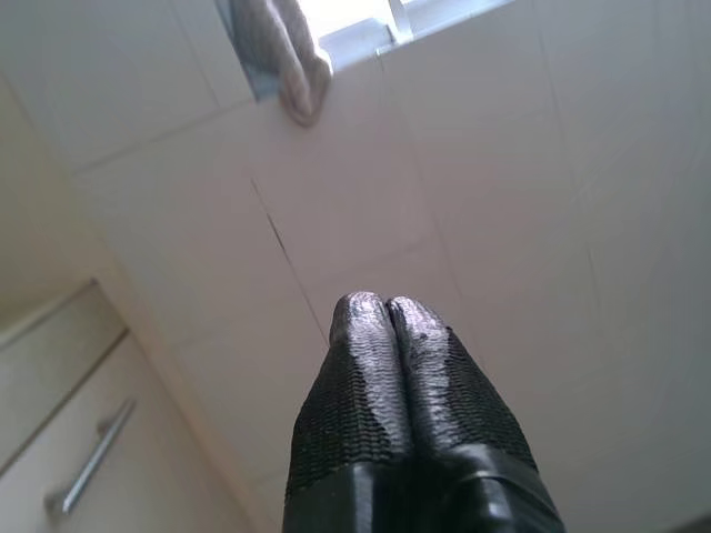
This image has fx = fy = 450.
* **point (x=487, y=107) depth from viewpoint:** 21.9 inches
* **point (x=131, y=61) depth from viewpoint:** 19.1 inches
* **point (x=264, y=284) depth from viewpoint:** 22.6 inches
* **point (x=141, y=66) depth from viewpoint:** 19.2 inches
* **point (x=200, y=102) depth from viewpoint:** 19.9 inches
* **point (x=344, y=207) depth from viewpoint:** 22.0 inches
